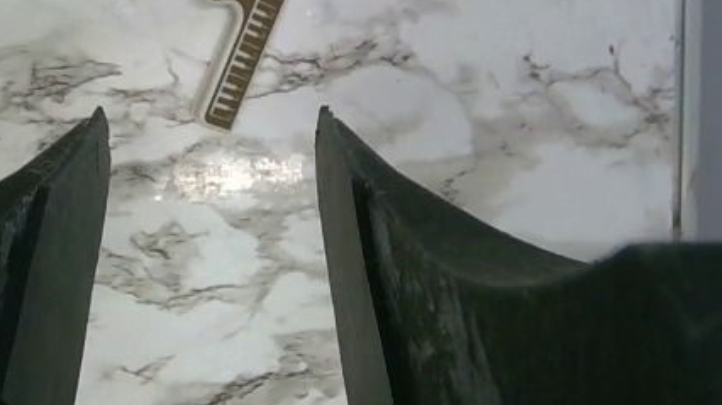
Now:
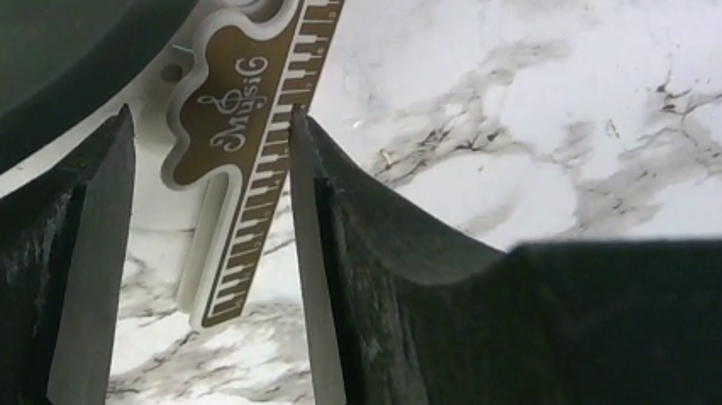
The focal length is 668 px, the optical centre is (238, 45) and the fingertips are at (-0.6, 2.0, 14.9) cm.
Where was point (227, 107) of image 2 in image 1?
out of view
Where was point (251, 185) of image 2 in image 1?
[248, 26]
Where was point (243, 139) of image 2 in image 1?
out of view
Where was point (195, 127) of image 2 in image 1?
out of view
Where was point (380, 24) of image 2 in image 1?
out of view
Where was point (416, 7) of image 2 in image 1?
out of view
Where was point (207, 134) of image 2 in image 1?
out of view
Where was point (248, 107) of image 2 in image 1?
out of view
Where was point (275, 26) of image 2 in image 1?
out of view
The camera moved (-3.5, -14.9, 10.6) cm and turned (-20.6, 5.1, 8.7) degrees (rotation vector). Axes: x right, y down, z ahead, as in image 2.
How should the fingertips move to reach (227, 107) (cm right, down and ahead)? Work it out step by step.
In image 1: out of view, so can't triangulate
Depth ≈ 15.6 cm
Right of the camera = (x - centre x) · depth / focal length = (227 - 238) · 15.6 / 668 = -0.3 cm
Down from the camera = (y - centre y) · depth / focal length = (107 - 45) · 15.6 / 668 = 1.4 cm
Offset = (right, down, depth) - fingertips = (-0.3, 1.4, 15.6) - (-0.6, 2.0, 14.9) = (0.3, -0.6, 0.7) cm
Would the fingertips close on that exact spot? maybe
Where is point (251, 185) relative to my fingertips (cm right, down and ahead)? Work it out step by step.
In image 1: (248, 26)
Lens distortion: small
With the camera's turn undone = (248, 26) rotated by (20.6, -5.1, -8.7) degrees = (164, -224)
Parallax in y = -224 - 185 = -409 px
Pixels from centre = -224 - 45 = -269 px
Depth = (focal length · move down - pixels from centre · move ahead) / parallax = (668 · (-14.9) - (-269) · 10.6) / (-409) = (-9953.2 - (-2851.4)) / (-409) = -7101.8 / (-409) = 17.4 cm
Right of the camera = (x - centre x) · depth / focal length = (251 - 238) · 17.4 / 668 = 0.3 cm
Down from the camera = (y - centre y) · depth / focal length = (185 - 45) · 17.4 / 668 = 3.6 cm
Offset = (right, down, depth) - fingertips = (0.3, 3.6, 17.4) - (-0.6, 2.0, 14.9) = (0.9, 1.6, 2.5) cm
Would the fingertips close on that exact spot? no
